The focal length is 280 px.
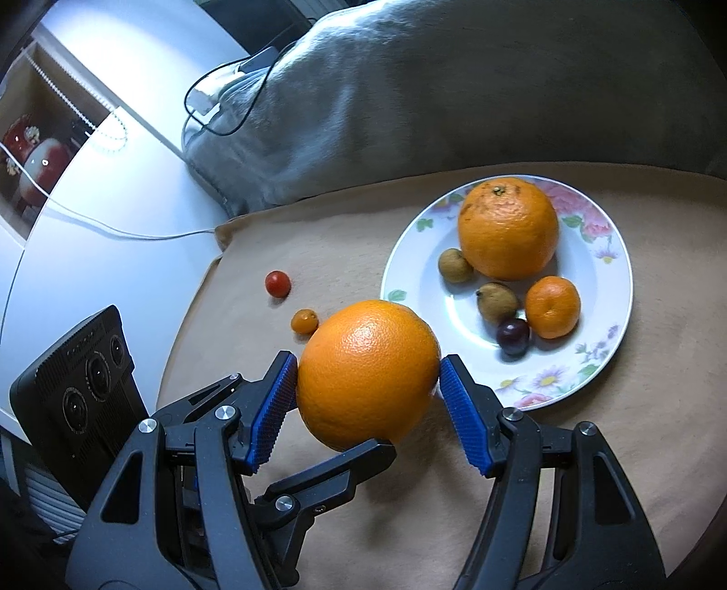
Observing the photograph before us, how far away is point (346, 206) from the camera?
334 mm

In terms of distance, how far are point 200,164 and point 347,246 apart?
0.340m

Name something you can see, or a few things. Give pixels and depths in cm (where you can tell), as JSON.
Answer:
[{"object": "mandarin", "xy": [553, 307], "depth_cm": 13.0}, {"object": "plate", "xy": [609, 331]}]

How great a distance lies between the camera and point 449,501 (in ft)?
0.430

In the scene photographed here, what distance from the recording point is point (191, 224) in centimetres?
45.2

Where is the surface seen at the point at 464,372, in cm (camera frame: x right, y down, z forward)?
(3.7, 3.2, 9.7)

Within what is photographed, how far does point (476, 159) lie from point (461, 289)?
124mm

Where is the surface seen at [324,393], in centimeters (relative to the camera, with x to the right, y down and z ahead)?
(-1.6, 4.2, 10.3)

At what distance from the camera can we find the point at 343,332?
111mm

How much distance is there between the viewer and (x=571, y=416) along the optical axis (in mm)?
119

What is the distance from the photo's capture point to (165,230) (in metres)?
0.412

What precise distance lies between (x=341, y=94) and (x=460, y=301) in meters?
0.201

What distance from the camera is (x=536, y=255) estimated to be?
144 mm

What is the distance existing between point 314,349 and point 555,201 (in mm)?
194

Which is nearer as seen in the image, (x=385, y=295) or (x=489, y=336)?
(x=489, y=336)

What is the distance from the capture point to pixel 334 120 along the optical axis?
229 mm

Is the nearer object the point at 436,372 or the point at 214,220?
the point at 436,372

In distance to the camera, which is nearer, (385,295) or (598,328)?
(598,328)
